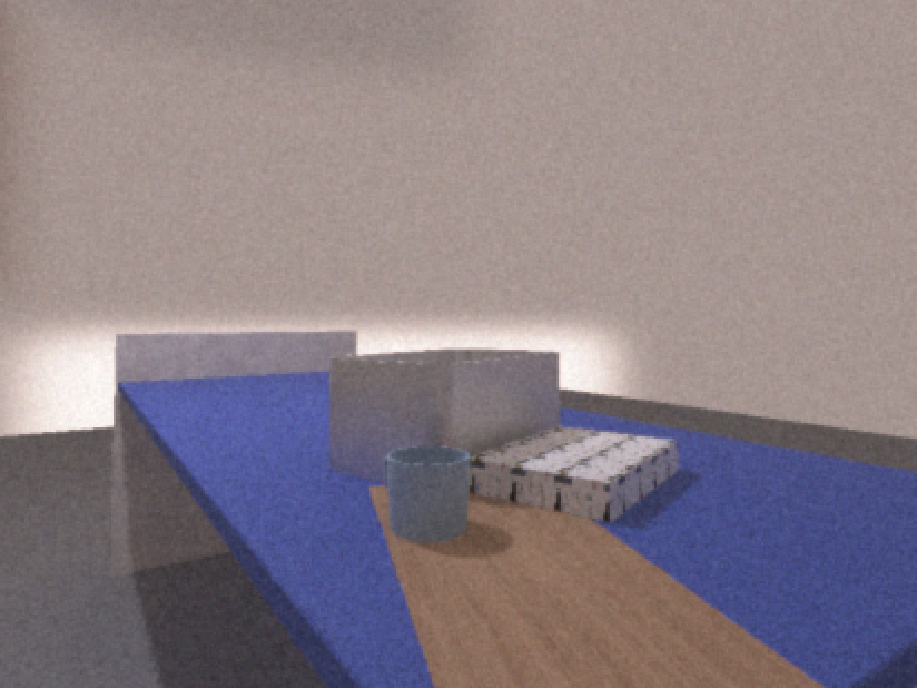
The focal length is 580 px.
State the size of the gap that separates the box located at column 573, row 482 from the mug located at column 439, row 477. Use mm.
77
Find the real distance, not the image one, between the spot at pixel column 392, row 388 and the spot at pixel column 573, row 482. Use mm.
241
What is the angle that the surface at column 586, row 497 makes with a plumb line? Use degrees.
0
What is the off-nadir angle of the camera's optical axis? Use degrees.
87
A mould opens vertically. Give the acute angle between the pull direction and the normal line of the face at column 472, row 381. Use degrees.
90
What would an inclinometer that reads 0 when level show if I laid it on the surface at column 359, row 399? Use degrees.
90
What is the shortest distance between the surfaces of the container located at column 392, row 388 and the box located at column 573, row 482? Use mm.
13
